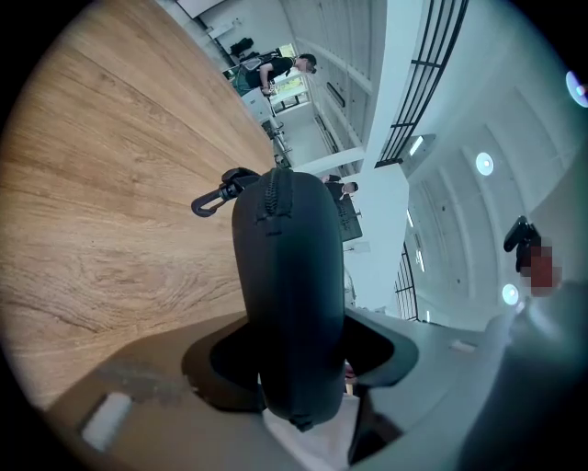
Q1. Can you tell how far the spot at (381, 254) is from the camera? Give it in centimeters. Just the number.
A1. 278.7

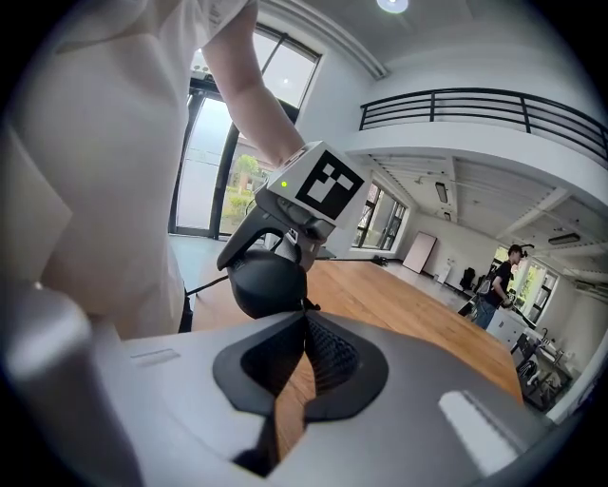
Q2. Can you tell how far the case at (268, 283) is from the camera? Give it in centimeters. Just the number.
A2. 13.6

